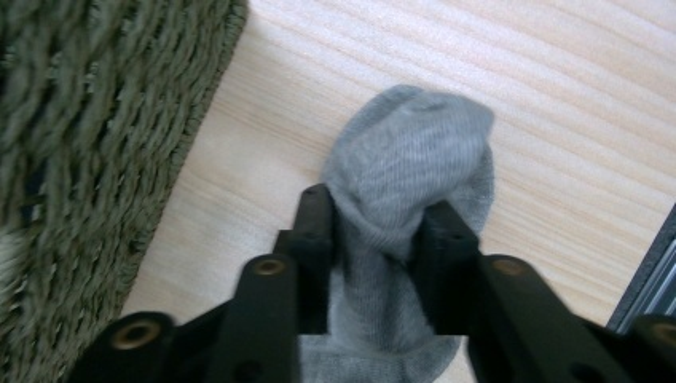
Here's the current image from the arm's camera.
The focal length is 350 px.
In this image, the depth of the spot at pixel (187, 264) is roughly 15.2 cm.
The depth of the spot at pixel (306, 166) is 14.7 cm.
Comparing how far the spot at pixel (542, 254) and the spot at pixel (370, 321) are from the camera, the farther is the spot at pixel (542, 254).
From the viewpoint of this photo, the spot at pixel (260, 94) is 14.5 cm away.
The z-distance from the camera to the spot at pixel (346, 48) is 14.3 cm.
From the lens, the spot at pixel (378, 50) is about 14.2 cm away.
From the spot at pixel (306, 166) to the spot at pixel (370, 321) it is 7.0 cm.
